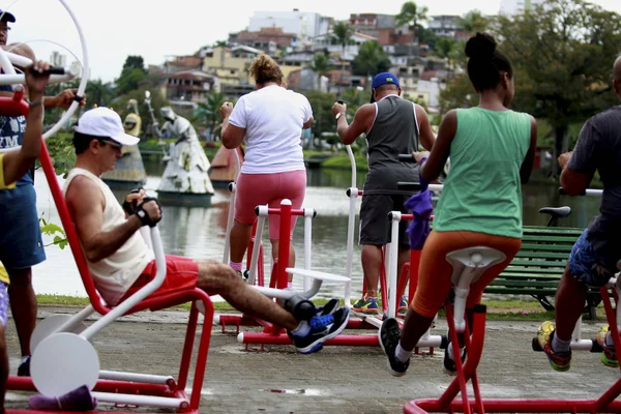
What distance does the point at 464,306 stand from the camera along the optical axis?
16.3 feet

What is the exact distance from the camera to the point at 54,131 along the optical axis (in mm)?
5055

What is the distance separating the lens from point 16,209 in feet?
17.9

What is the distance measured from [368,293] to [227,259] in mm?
1217

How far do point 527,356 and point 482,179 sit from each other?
289 centimetres

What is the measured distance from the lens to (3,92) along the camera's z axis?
530 cm

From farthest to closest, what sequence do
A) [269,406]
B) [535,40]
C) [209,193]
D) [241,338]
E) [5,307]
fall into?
[535,40], [209,193], [241,338], [269,406], [5,307]

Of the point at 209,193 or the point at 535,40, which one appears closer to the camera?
the point at 209,193

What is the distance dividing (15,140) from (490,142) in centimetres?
246

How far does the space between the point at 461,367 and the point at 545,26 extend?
7684 cm

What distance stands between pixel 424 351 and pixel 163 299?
9.87ft

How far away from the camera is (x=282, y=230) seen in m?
7.03

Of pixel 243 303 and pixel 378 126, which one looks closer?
pixel 243 303

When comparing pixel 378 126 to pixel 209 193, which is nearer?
pixel 378 126

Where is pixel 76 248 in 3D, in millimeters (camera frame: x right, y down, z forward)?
(-999, 179, 4664)

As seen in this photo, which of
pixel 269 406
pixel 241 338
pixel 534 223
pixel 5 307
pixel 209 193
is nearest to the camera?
pixel 5 307

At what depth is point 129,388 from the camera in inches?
206

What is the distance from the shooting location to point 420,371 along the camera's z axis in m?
6.66

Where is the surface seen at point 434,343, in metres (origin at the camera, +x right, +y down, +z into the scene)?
(0.76, 0.83, 6.71)

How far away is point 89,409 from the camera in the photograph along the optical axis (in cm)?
476

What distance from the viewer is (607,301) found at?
5.41 meters

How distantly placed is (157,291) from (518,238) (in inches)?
62.5

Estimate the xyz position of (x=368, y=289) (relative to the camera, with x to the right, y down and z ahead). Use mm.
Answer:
(419, 590, 7848)
